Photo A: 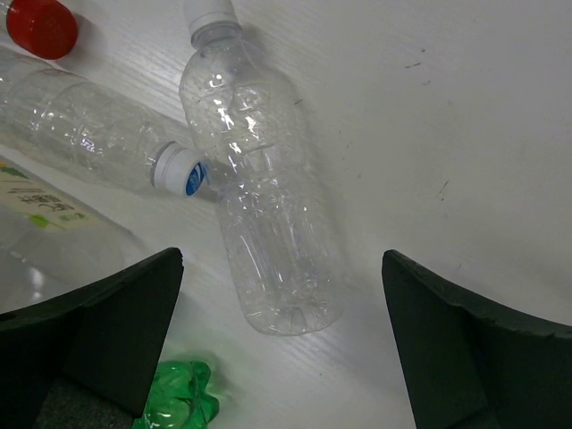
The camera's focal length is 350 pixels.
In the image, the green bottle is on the left.
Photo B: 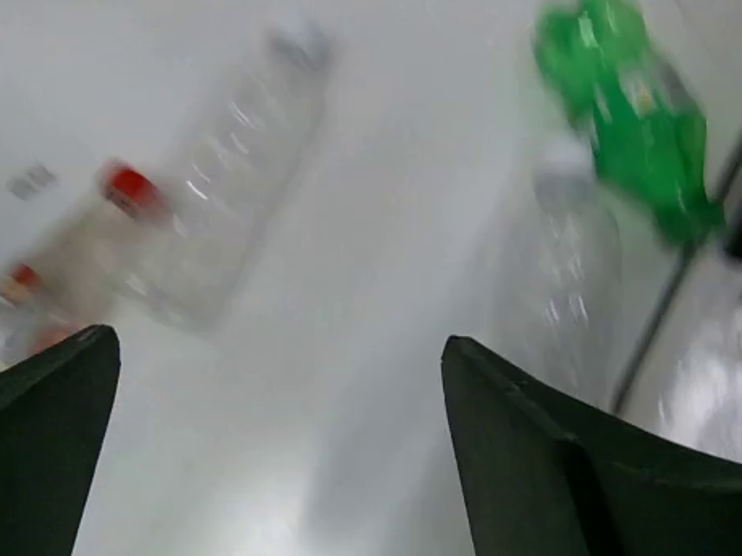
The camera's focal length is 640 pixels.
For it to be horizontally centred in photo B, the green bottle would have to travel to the left.
